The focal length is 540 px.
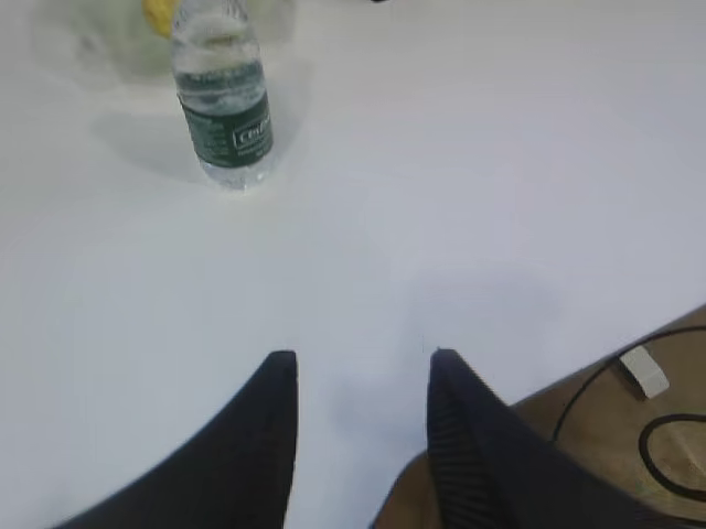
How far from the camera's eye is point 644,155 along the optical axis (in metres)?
0.463

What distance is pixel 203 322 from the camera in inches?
14.42

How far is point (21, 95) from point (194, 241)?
0.768 feet

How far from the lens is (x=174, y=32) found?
33.2cm

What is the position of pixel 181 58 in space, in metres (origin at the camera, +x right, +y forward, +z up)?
(-0.107, 0.338, 0.116)

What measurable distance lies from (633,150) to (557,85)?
0.094 metres

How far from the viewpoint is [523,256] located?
1.321 ft

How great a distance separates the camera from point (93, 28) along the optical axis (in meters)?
0.536

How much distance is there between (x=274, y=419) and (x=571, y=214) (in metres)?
0.386

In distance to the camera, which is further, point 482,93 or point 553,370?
point 482,93

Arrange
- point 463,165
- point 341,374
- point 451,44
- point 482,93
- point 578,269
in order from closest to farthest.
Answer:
point 341,374
point 578,269
point 463,165
point 482,93
point 451,44

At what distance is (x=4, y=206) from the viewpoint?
0.416m

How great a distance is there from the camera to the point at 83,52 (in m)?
0.518

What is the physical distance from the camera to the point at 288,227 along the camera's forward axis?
1.349 ft

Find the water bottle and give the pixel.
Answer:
(223, 96)

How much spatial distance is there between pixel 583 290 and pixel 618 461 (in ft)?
0.373

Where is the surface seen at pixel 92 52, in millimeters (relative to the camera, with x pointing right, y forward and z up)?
(-247, 518, 183)

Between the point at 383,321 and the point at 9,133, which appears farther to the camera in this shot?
the point at 9,133
